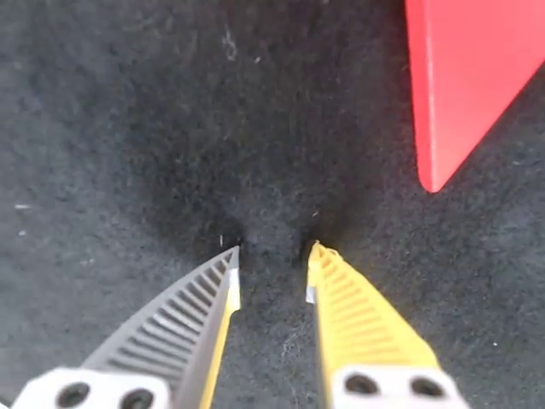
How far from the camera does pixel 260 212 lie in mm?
113

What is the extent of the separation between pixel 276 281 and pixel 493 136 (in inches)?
3.05

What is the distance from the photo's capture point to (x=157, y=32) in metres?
0.088

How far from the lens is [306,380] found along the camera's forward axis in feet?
0.488

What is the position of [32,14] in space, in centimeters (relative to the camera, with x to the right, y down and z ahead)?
(-5.0, -4.0, 8.4)

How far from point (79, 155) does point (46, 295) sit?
0.046 metres

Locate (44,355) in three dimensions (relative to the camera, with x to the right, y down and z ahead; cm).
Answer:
(-7.0, 5.0, 12.5)

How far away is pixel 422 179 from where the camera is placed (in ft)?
0.368

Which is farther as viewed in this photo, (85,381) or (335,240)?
(335,240)

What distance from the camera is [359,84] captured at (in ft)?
0.328

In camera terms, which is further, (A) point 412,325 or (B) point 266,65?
(A) point 412,325

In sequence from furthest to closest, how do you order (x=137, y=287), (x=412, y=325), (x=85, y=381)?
(x=412, y=325), (x=137, y=287), (x=85, y=381)

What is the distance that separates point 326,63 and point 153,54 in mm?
42

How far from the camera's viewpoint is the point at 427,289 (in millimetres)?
136

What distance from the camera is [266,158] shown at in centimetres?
10.5

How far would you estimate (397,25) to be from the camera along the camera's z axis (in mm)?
95

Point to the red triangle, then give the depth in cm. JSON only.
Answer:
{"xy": [460, 77], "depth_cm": 9.3}

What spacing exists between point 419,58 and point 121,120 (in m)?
0.074
